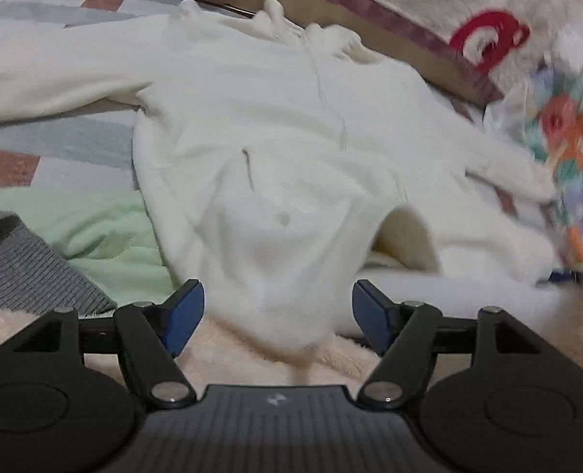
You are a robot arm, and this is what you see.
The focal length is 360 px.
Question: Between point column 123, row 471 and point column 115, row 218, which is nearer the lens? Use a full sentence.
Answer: Comparing point column 115, row 218 with point column 123, row 471, the nearer to the camera is point column 123, row 471.

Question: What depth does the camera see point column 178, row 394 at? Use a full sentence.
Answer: The distance from the camera to point column 178, row 394 is 6.3 centimeters.

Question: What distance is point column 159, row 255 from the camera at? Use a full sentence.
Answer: Point column 159, row 255 has a depth from the camera of 30.8 centimeters.

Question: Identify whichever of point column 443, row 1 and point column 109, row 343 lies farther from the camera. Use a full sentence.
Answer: In terms of distance to the camera, between point column 443, row 1 and point column 109, row 343 the larger belongs to point column 443, row 1.

